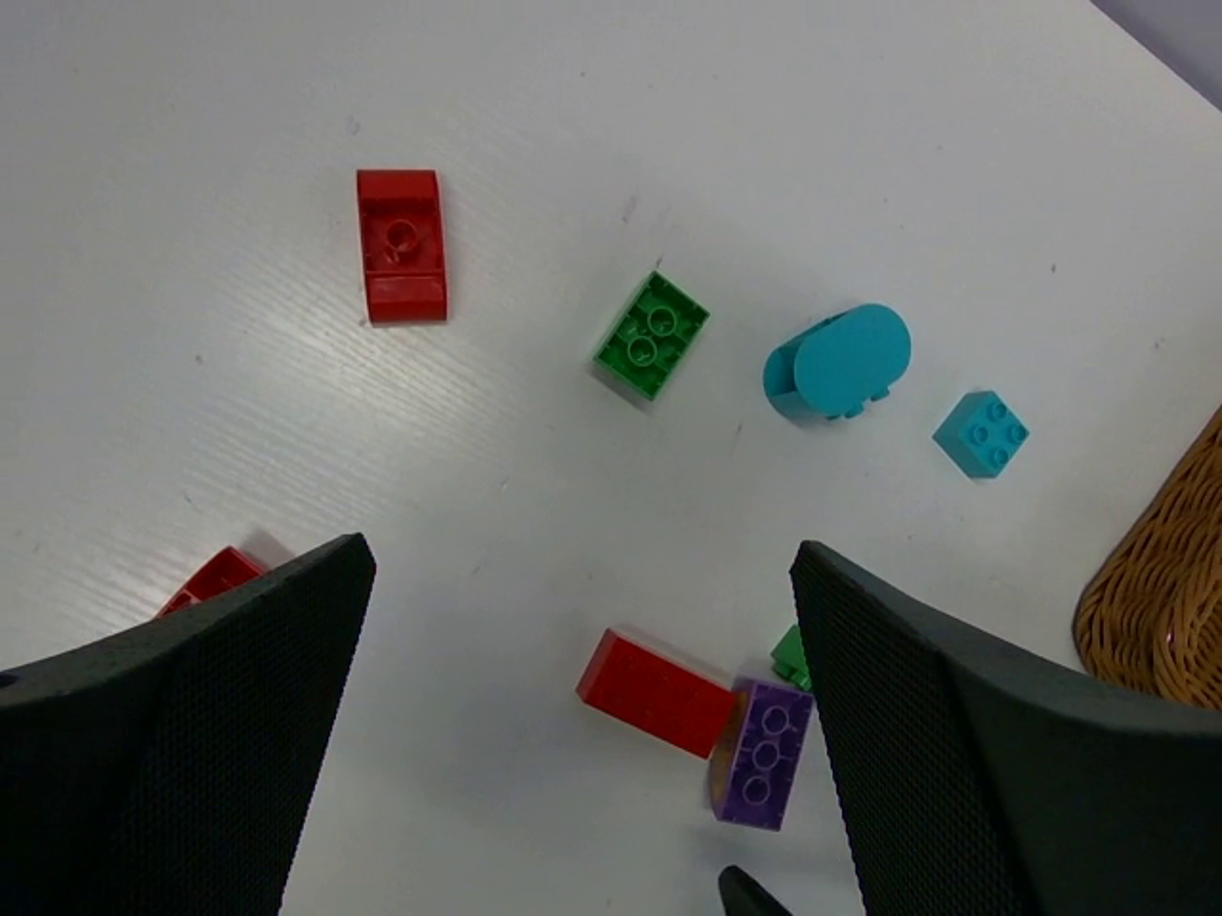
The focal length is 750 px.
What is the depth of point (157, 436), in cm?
29.0
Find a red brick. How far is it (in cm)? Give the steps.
Pixel: (401, 268)
Opposite edges: (397, 169), (408, 324)
Apparent span = sqrt((408 - 397)^2 + (324 - 169)^2) = 155 px
True span ≈ 6.1 cm
Distance from the camera = focal length * true span / apparent span = 750 * 6.1 / 155 = 29.5 cm
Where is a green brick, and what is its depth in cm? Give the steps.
Pixel: (652, 334)
Opposite edges: (620, 316), (680, 356)
Apparent span = sqrt((680 - 620)^2 + (356 - 316)^2) = 72 px
True span ≈ 3.2 cm
Distance from the camera = focal length * true span / apparent span = 750 * 3.2 / 72 = 33.3 cm
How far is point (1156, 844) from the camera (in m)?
0.055
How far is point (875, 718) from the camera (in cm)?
10.5
